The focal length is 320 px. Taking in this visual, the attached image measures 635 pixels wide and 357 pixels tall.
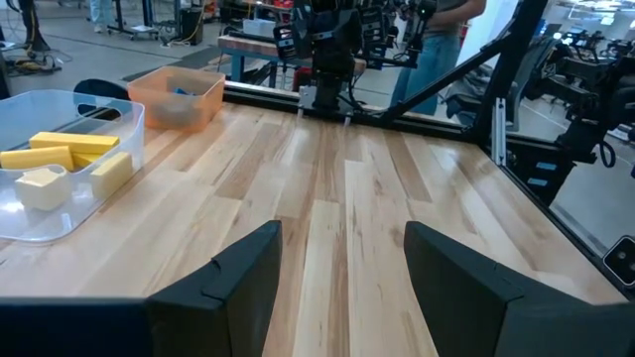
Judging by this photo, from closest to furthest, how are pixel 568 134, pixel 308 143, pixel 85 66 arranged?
pixel 308 143, pixel 568 134, pixel 85 66

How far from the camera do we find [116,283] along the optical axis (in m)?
0.268

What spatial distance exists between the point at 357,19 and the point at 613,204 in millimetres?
3032

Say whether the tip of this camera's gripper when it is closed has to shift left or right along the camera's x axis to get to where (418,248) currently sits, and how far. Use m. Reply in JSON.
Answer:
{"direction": "right", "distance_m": 0.019}

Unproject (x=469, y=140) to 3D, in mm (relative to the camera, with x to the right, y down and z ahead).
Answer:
(346, -95, 738)

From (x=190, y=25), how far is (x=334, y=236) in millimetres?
6102

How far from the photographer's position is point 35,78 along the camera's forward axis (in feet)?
10.018

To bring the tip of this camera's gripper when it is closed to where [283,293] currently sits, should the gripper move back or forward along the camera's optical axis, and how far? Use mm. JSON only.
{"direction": "forward", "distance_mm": 178}

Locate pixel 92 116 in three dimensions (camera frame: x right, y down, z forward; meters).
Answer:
(-0.304, -0.087, 0.426)

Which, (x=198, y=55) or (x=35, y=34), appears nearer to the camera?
(x=35, y=34)

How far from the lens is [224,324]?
0.184ft

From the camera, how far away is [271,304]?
0.093 meters

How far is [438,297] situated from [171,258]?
28.0 cm

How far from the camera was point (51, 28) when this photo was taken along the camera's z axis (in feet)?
15.964

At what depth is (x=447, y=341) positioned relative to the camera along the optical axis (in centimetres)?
8.0

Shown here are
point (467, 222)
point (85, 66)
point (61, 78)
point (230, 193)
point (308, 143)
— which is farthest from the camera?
point (85, 66)

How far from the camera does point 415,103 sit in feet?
2.296

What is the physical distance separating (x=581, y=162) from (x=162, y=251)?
0.889 metres

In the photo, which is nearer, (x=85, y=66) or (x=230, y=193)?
(x=230, y=193)

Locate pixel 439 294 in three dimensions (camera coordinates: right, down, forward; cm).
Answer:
(3.1, 3.0, 8.4)

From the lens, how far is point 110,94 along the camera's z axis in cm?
57.9

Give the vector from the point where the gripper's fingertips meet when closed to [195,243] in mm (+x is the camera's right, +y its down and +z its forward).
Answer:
(-135, 44, 214)

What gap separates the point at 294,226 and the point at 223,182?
0.408 feet

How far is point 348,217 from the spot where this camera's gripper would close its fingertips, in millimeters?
298

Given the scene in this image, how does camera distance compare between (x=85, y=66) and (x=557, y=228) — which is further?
(x=85, y=66)

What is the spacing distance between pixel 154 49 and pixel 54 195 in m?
5.410

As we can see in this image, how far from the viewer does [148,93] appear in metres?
0.516
